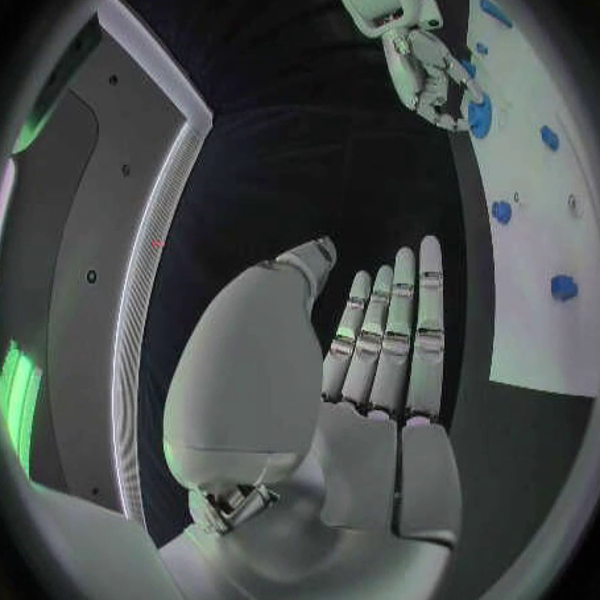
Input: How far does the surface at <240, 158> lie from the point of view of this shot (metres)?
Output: 0.829 m
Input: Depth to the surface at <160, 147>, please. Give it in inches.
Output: 35.2 in
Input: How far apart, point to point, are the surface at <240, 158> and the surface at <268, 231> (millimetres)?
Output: 518 mm
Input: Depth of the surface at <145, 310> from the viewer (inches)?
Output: 35.1 in
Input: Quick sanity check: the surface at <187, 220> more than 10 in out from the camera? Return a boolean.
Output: True
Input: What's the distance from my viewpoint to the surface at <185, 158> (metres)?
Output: 1.030 m
